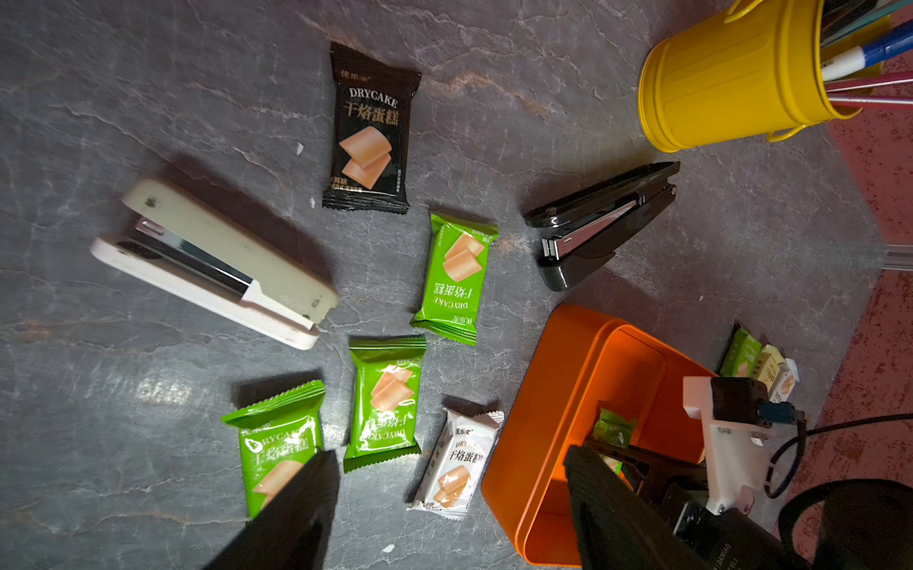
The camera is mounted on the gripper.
If a sonar at the camera pinged, whose echo would come back last, the white packet @ [464, 446] or the white stapler? Answer: the white packet
Would turning the camera right reduce the error in centring the white stapler? Answer: no
A gripper sweeps horizontally across the image from the right edge to the left edge. Which does it pass first, the white stapler or the green packet @ [388, 359]? Answer: the green packet
Cutting a taut straight cable from the camera to each object, which object, the white stapler or the white packet @ [464, 446], gets the longer cable? Answer: the white packet
